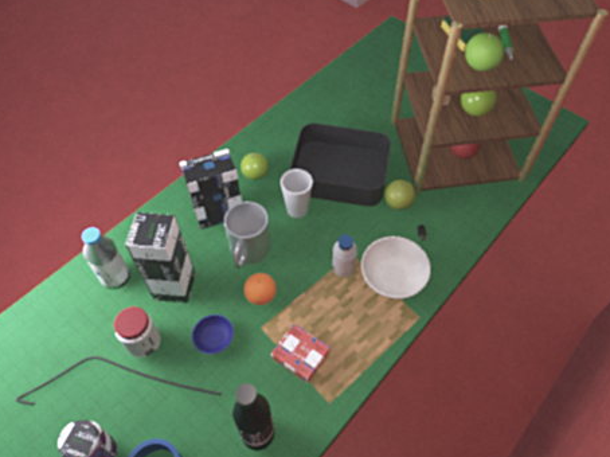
Determine whether the bowl at (212, 334) is positioned at a distance of less than 20 in from the camera. Write 1 for yes and 0 for no. -> 0
Determine whether the bin at (343, 163) is positioned at a distance of less than 20 in from the camera. Write 1 for yes and 0 for no. -> 0
Determine whether the point at (364, 151) is positioned at a distance of less than 30 in from the camera. Write 1 for yes and 0 for no. -> 0
Determine whether the point at (528, 135) is positioned at a distance of less than 100 in from the camera. Write 1 for yes and 0 for no. -> 1
Determine whether the point at (418, 19) is positioned at a distance of less than 110 in from the camera. Write 1 for yes and 0 for no. -> 1
Determine whether the point at (348, 238) is positioned at a distance of less than 30 in from the camera. Write 1 for yes and 0 for no. -> 0
What's the depth of the point at (354, 257) in this frame? -> about 45.9 in
Depth to the point at (257, 291), please. -> about 45.2 in
